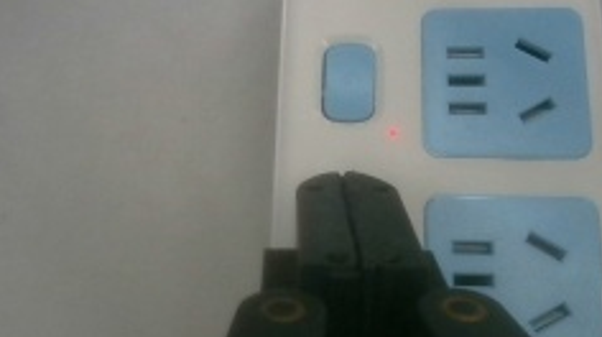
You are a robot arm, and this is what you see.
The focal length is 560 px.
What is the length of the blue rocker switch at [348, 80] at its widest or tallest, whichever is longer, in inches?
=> 0.7 in
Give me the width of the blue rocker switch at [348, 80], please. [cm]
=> 1.1 cm
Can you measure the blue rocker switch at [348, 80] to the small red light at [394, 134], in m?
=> 0.015 m
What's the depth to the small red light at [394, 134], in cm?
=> 11.6 cm
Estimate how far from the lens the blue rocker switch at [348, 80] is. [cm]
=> 12.0 cm
